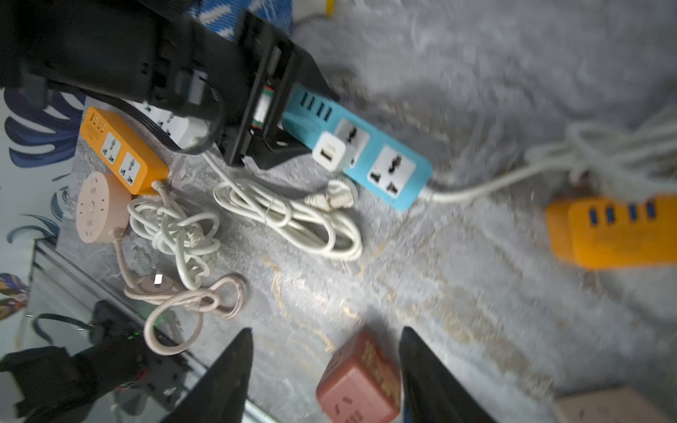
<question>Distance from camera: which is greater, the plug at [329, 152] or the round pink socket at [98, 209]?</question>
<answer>The round pink socket.</answer>
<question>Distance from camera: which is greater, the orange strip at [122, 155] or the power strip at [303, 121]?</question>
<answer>The orange strip.</answer>
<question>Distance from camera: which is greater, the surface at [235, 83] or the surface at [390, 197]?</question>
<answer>The surface at [390, 197].</answer>
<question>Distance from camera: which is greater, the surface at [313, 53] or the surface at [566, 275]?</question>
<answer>The surface at [313, 53].</answer>
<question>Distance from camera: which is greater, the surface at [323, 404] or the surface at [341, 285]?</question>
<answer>The surface at [341, 285].</answer>
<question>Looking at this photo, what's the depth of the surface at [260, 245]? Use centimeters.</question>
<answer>Somewhere near 29.6 centimeters.</answer>
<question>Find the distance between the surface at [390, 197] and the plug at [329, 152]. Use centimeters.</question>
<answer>Somewhere around 6.9 centimeters.</answer>
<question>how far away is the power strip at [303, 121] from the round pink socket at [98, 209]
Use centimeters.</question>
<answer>Around 32.5 centimeters.</answer>
